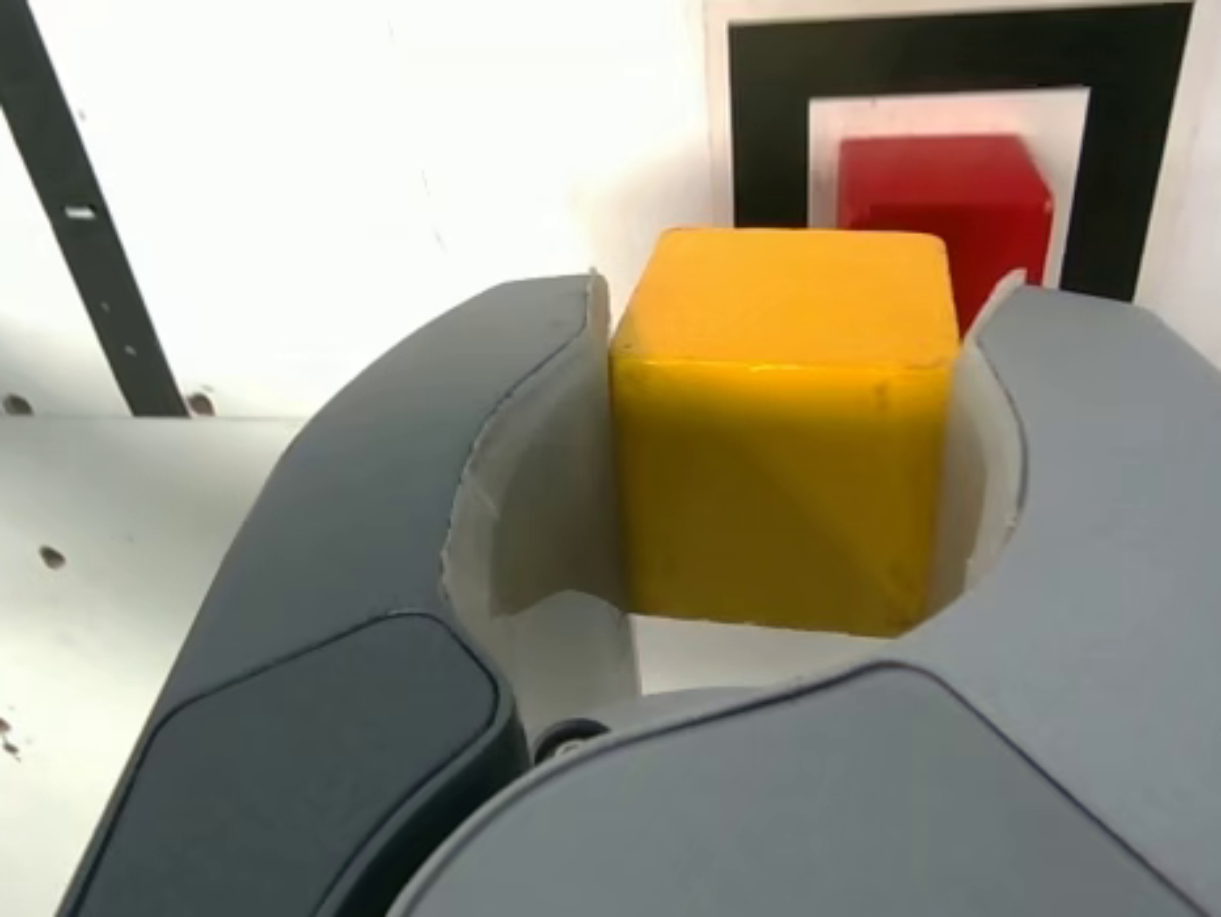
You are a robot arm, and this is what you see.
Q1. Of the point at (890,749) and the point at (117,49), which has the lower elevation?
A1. The point at (117,49).

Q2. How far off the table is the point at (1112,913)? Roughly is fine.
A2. 0.21m.

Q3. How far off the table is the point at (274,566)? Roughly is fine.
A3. 0.18m.

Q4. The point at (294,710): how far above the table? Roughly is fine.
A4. 0.19m.

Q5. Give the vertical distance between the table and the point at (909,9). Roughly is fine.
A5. 0.00m.

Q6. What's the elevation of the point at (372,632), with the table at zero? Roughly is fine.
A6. 0.19m.

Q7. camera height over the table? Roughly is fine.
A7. 0.24m.

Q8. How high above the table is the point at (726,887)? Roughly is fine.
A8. 0.21m.

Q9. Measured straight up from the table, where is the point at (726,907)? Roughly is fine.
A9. 0.21m.

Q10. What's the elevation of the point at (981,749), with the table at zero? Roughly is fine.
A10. 0.20m.

